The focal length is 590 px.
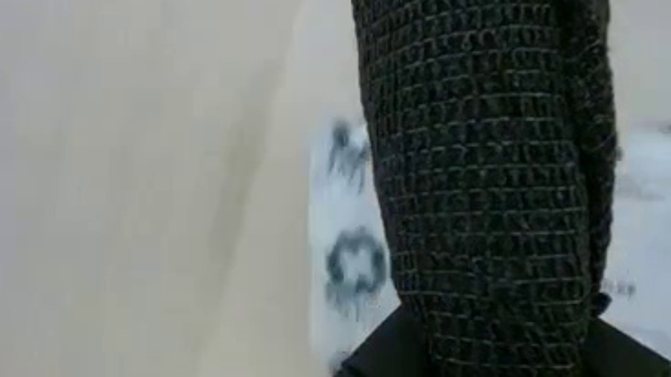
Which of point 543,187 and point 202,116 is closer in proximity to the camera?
point 543,187

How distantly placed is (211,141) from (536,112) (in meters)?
0.229

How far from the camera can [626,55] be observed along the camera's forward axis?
0.831 feet

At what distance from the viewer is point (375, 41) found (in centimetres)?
9.3

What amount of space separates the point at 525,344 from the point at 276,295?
21.1 cm

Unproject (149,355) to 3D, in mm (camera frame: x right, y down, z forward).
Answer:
(-84, 77, 283)

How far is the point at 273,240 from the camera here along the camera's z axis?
28.1cm

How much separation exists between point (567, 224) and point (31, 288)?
0.915 feet

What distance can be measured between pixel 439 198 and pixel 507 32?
0.98 inches

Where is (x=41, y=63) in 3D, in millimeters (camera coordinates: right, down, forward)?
(-138, -59, 309)

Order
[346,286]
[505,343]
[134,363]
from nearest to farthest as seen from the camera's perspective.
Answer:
[505,343]
[346,286]
[134,363]

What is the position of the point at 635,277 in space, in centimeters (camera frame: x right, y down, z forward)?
(10.7, 3.1, 19.7)

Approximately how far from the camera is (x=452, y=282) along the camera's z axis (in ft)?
0.262

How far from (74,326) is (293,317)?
10.1cm

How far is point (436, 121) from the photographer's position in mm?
84

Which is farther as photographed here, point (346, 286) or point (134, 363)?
point (134, 363)

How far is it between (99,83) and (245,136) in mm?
75

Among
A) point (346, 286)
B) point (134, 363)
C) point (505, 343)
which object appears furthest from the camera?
point (134, 363)

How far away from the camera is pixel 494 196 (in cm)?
7.9

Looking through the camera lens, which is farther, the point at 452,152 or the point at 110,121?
the point at 110,121

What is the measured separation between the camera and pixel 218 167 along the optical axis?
29.0cm

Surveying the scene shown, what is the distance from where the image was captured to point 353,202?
22.9cm

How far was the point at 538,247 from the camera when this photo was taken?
0.251 feet
